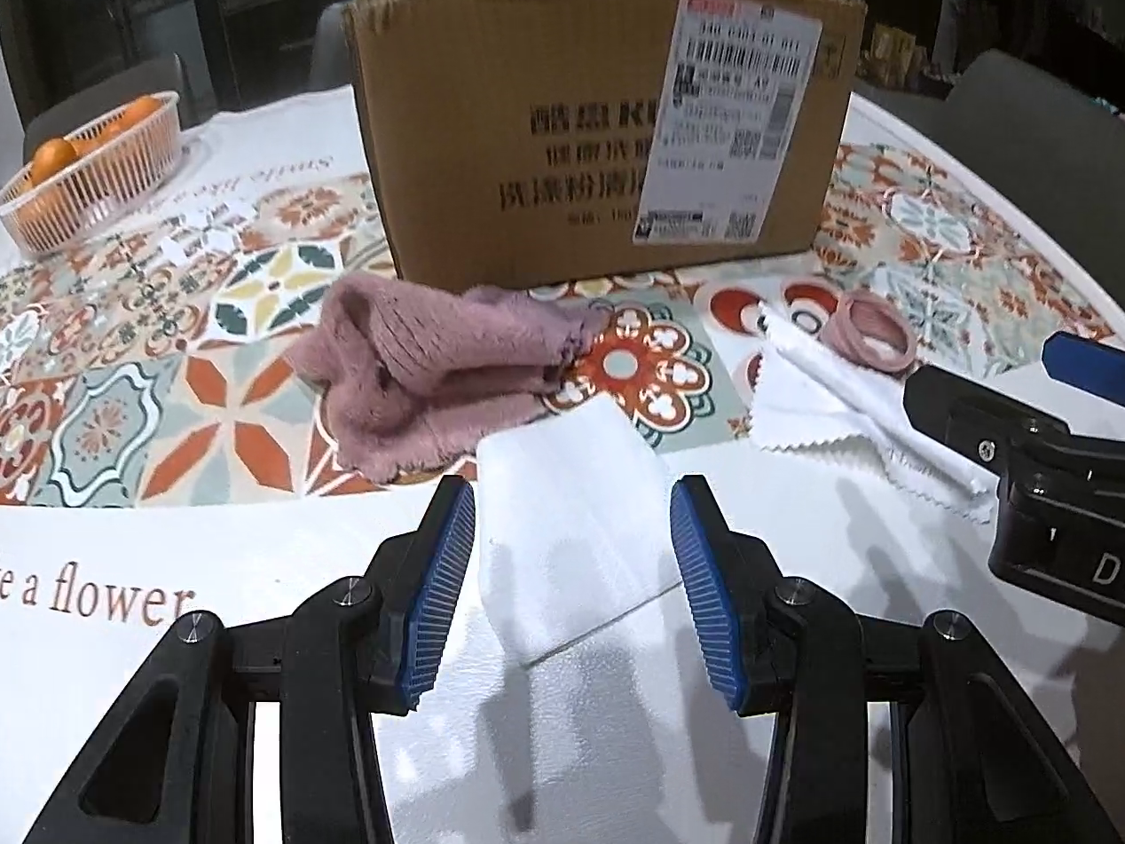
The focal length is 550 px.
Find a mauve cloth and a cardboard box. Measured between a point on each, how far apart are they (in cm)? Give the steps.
Mauve cloth: pixel (423, 374), depth ≈ 19.3 cm
Cardboard box: pixel (507, 85), depth ≈ 19.6 cm
Offset across the image ≈ 11.6 cm
Depth offset = 19.6 - 19.3 = 0.3 cm
Distance = sqrt(offset across the image^2 + depth offset^2) = sqrt(11.6^2 + 0.3^2) = 11.6 cm
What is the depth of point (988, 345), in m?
0.244
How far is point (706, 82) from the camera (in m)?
0.212
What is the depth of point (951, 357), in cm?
23.8
